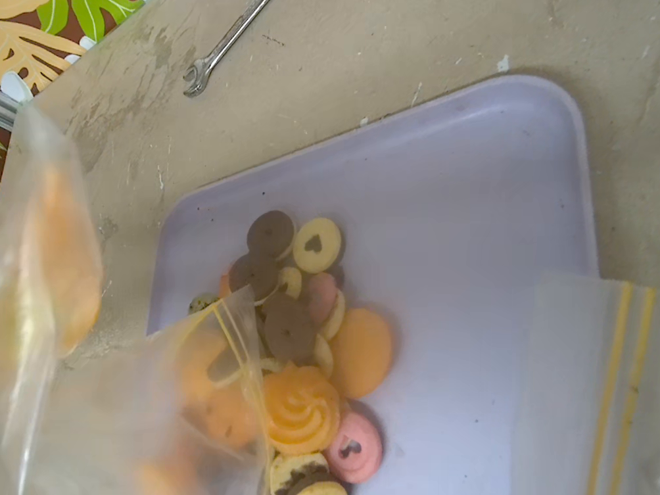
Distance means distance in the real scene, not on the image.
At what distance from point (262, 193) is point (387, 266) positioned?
0.347ft

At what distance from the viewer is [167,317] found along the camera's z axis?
31.7cm

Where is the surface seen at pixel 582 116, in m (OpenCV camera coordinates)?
(0.102, -0.049, 0.220)

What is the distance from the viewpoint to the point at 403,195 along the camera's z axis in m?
0.248

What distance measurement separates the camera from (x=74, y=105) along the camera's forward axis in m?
0.529

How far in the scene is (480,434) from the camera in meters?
0.196

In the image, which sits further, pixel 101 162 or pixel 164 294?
pixel 101 162

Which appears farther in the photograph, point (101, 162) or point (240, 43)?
point (101, 162)

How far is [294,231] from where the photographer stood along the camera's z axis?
0.895 feet

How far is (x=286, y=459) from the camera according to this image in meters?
0.206

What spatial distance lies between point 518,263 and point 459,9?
13.8 centimetres

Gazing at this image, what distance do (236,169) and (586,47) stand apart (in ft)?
0.670

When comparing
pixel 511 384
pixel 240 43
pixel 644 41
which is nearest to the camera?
pixel 511 384

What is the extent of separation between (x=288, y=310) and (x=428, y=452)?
89mm

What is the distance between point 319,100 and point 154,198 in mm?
170

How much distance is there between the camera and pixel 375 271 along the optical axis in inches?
9.59

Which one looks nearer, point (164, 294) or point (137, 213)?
point (164, 294)

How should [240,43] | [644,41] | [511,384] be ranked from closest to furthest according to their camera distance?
[511,384]
[644,41]
[240,43]

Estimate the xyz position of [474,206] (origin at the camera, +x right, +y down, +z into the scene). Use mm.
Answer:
(64, -16, 228)

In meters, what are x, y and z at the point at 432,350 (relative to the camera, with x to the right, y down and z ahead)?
(0.045, 0.045, 0.217)

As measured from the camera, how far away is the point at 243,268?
10.26 inches

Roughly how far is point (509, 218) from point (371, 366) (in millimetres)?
86

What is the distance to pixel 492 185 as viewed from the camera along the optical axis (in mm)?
227
